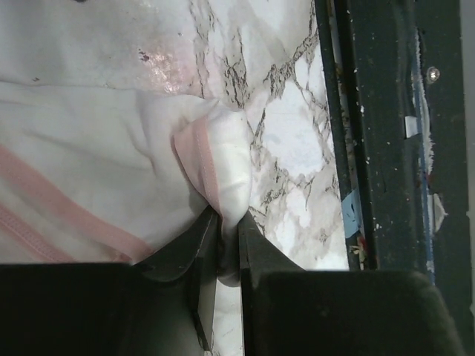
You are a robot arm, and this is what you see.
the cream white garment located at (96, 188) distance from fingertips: 2.5 in.
